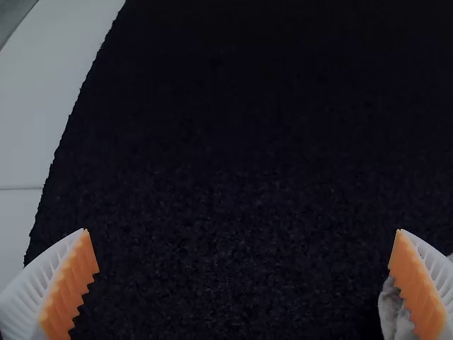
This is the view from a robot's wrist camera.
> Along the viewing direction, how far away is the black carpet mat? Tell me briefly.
Roughly 0.266 metres from the viewpoint.
